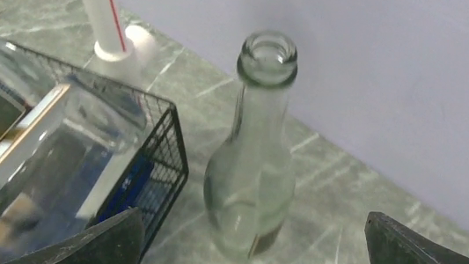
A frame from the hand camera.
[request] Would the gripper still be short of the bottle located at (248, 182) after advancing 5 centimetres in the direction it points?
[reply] yes
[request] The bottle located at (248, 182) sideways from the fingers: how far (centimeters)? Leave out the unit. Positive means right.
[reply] -0.9
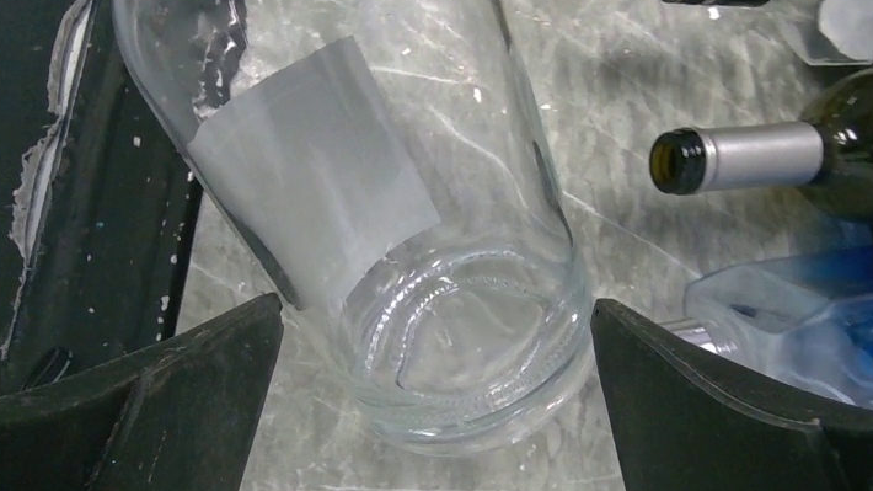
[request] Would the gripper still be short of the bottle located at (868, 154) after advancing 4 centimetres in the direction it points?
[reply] yes
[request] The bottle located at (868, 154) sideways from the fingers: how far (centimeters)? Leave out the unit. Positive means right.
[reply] 18.9
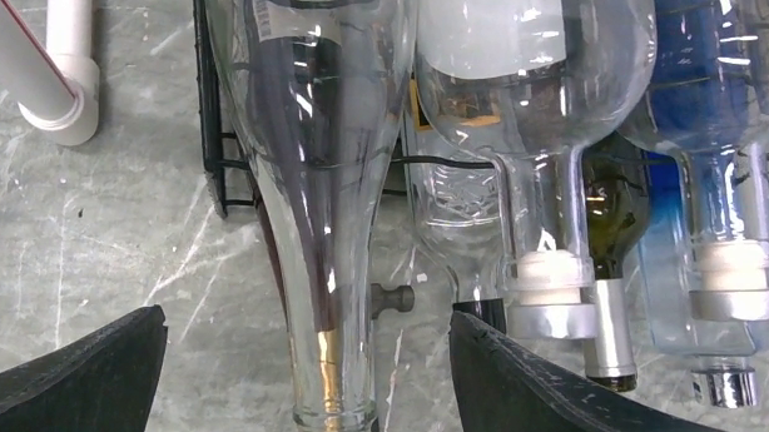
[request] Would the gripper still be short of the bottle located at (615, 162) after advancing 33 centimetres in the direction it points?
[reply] no
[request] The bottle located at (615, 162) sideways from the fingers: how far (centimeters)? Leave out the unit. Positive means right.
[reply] 17.3
